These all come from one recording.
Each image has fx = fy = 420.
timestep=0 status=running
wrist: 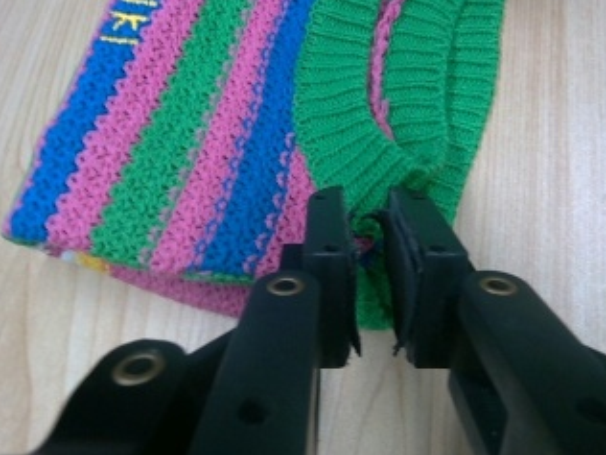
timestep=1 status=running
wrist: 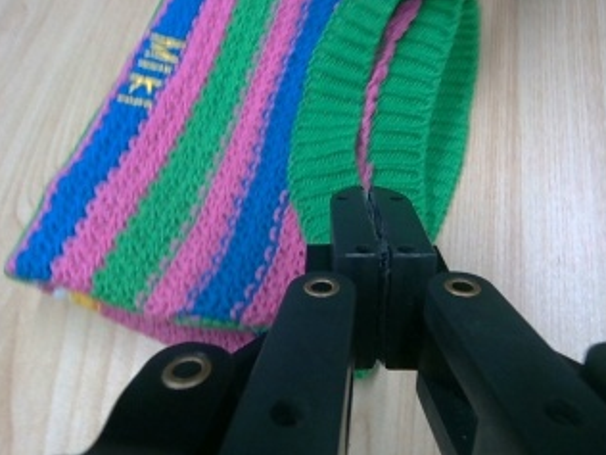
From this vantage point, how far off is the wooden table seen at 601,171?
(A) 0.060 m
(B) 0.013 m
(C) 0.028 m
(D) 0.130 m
(D)
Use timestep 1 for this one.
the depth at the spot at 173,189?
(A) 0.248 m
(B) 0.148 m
(B)
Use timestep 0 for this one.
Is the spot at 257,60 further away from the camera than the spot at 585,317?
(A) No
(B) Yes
(B)
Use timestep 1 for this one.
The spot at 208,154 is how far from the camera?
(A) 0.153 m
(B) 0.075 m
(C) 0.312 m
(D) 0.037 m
(A)
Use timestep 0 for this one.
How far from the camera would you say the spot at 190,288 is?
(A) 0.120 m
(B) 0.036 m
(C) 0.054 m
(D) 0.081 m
(A)
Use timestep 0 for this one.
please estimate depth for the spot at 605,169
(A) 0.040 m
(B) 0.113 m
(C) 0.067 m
(B)
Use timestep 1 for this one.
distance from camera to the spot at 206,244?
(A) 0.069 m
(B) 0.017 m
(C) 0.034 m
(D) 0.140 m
(D)
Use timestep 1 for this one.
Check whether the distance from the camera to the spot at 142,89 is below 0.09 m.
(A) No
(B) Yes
(A)
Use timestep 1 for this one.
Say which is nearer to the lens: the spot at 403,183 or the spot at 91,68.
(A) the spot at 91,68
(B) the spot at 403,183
(B)
